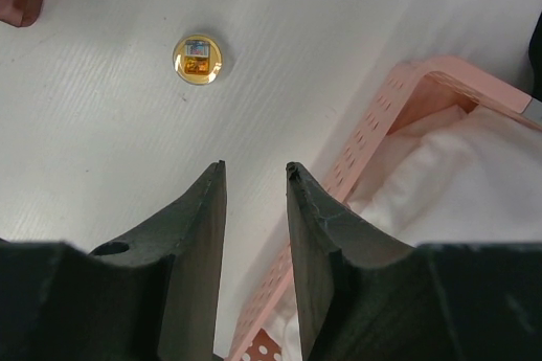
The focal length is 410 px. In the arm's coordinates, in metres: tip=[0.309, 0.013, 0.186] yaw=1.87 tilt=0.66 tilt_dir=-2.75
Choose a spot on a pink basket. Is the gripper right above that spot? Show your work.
Pink basket: pixel (394, 100)
Spot straight below the gripper: (272, 94)
Error right in the image: about 0.078 m
Error up in the image: about 0.006 m
Image right, in the arm's axes = (cos(yaw), sin(yaw)) = (cos(1.87), sin(1.87)) = (-0.295, 0.956)
Image up, in the arm's axes = (-sin(yaw), cos(yaw)) = (-0.956, -0.295)
Move = error right * image right + error up * image up = 0.078 * (-0.295, 0.956) + 0.006 * (-0.956, -0.295) = (-0.029, 0.073) m
New position = tip + move = (0.309, 0.013) + (-0.029, 0.073) = (0.280, 0.086) m
Length of the move = sqrt((-0.029)^2 + 0.073^2) = 0.079 m
Lined up (within 0.02 m)? 0.079 >= 0.02, so no
